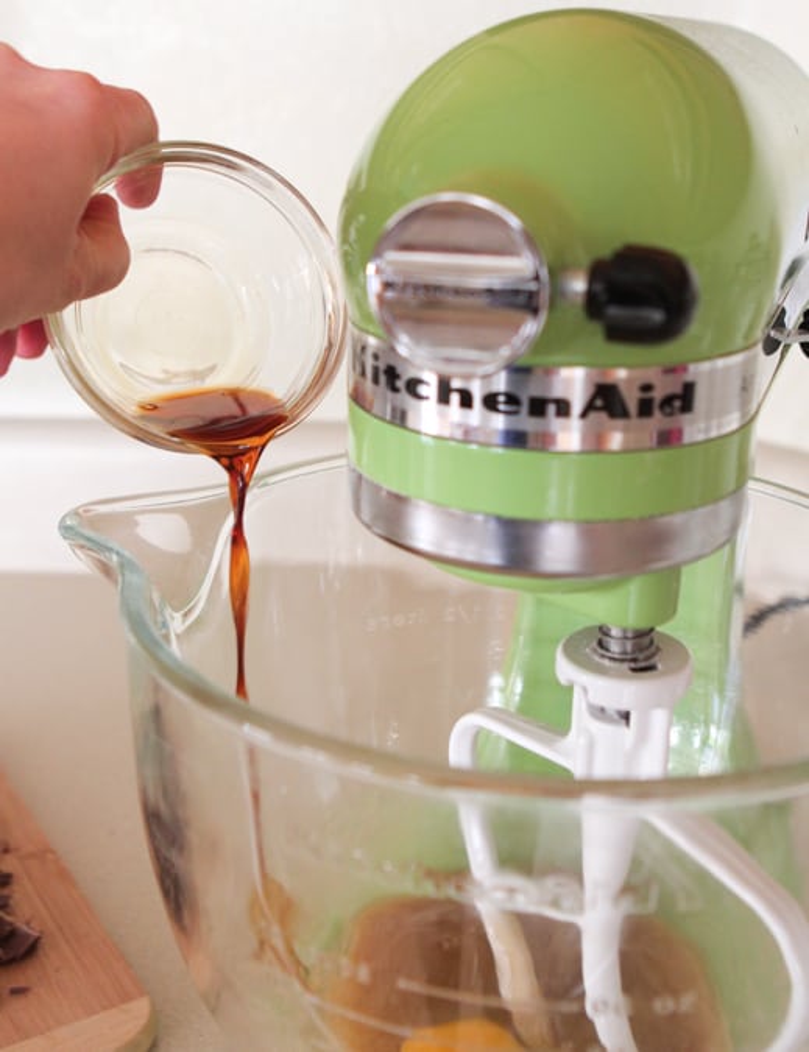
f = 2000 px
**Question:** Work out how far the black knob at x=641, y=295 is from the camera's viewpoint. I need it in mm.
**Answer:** 553mm

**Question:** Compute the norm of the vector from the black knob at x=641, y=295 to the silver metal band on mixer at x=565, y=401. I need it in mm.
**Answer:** 38mm

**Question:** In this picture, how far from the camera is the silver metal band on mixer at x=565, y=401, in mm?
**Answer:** 568mm

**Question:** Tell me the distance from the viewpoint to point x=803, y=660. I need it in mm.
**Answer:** 760mm

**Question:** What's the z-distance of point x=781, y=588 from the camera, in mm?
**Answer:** 765mm

